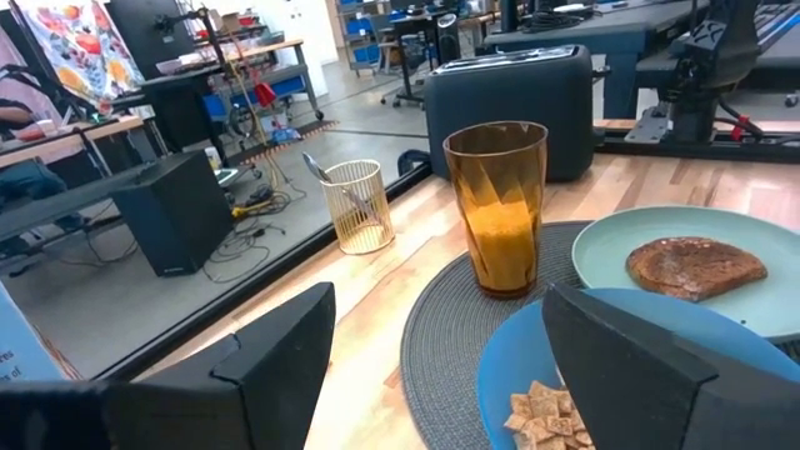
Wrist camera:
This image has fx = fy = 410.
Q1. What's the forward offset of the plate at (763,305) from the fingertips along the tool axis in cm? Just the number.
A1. 19.5

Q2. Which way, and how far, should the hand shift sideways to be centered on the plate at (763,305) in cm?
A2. 28.7 to the right

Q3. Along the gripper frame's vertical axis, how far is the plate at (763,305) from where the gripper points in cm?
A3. 11.8 down

